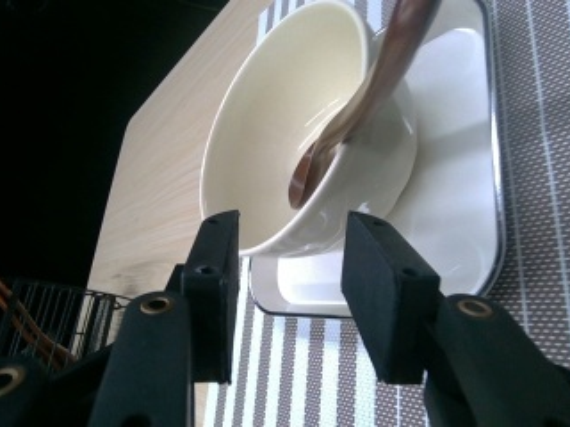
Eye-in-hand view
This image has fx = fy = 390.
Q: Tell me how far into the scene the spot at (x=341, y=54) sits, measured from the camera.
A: The spot at (x=341, y=54) sits about 19.3 cm away.
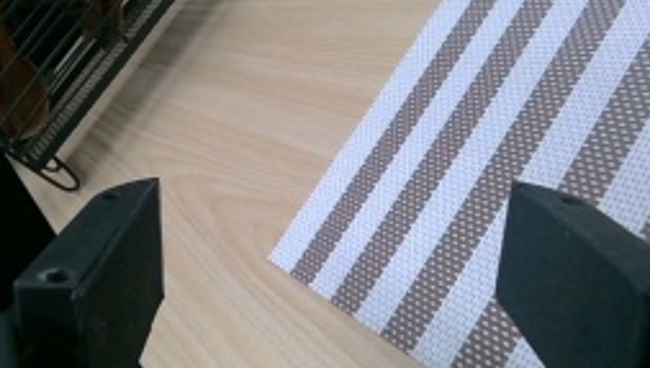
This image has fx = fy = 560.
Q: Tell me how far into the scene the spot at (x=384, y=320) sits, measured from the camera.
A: The spot at (x=384, y=320) sits about 15.9 cm away.
